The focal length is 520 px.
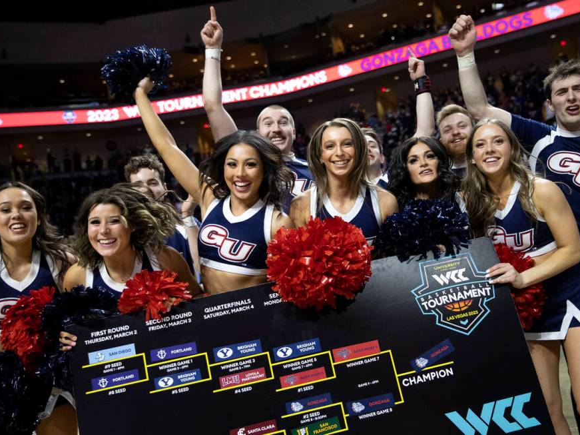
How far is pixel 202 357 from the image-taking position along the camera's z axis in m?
2.06

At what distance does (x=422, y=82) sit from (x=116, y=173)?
1766cm

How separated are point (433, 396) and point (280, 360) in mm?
611

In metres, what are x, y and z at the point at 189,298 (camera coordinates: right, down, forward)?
(-0.41, 0.33, 2.10)

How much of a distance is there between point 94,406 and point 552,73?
2.90 meters

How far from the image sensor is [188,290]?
8.17 feet

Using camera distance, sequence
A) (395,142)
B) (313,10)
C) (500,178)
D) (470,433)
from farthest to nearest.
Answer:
(313,10) → (395,142) → (500,178) → (470,433)

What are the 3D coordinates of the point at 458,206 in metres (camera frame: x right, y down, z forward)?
(0.76, -0.05, 2.33)

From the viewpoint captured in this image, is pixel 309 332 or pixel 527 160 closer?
pixel 309 332

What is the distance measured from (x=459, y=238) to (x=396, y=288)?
329mm

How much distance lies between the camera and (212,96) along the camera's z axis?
2845 millimetres

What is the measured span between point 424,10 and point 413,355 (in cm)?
2105

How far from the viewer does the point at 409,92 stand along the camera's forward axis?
1981 cm

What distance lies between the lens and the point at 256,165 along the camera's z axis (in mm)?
2499

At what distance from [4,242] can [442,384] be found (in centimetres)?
226

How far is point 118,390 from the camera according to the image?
2.03m

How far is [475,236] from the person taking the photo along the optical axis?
2.45m

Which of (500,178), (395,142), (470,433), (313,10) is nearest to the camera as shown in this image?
(470,433)

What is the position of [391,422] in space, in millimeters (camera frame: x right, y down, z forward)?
(391, 790, 2001)

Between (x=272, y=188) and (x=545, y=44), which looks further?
(x=545, y=44)

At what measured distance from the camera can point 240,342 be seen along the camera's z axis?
6.78ft

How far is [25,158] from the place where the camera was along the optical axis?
21.2m

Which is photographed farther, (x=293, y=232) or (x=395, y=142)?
(x=395, y=142)
